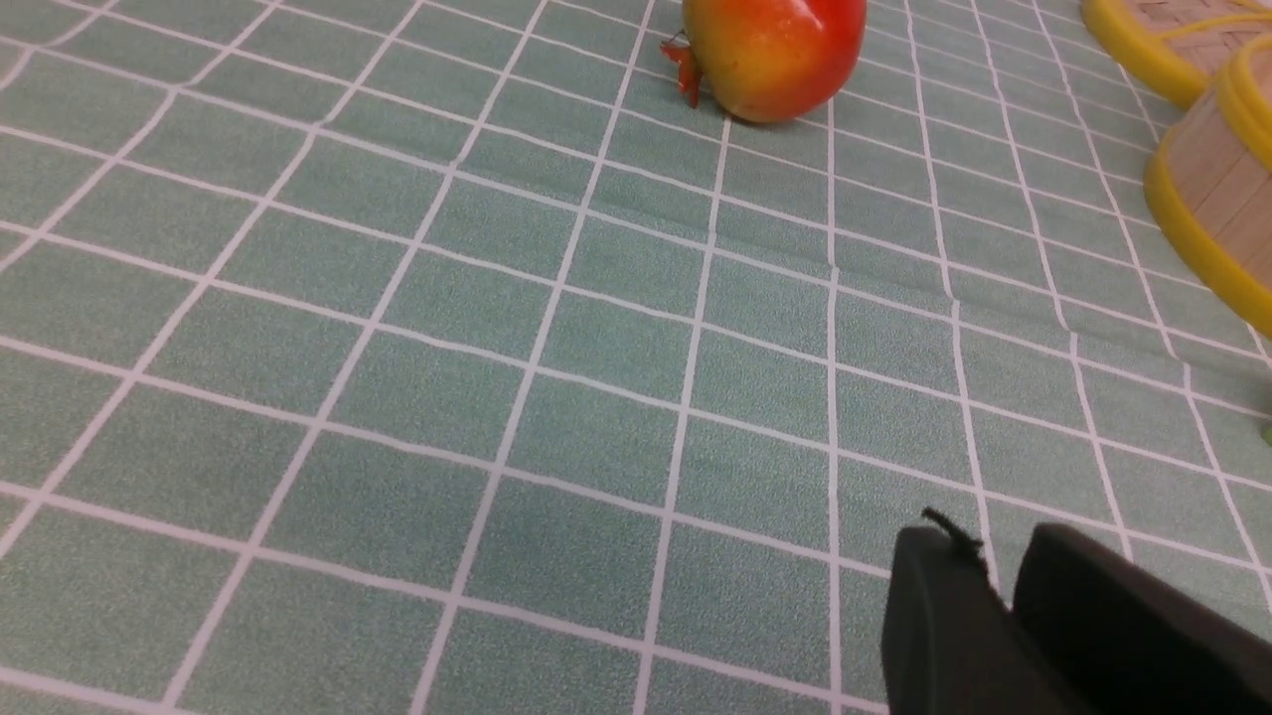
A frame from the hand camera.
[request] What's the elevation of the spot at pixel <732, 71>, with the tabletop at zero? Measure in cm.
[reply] 2.6 centimetres
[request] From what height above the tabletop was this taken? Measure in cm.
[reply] 19.5 centimetres
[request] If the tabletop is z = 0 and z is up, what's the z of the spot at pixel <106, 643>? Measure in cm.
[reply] 0.0 centimetres
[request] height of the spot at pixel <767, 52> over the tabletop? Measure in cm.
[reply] 3.9 centimetres
